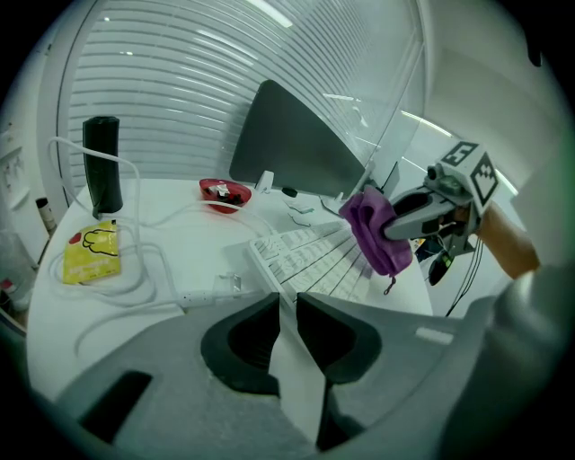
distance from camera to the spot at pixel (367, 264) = 223 mm
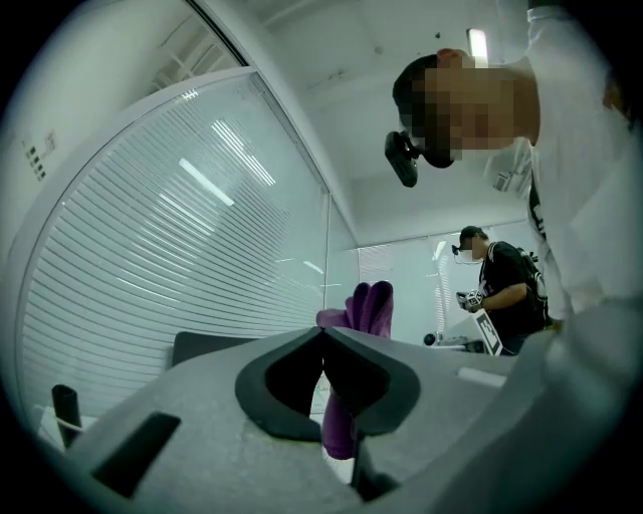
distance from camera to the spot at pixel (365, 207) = 2705 mm
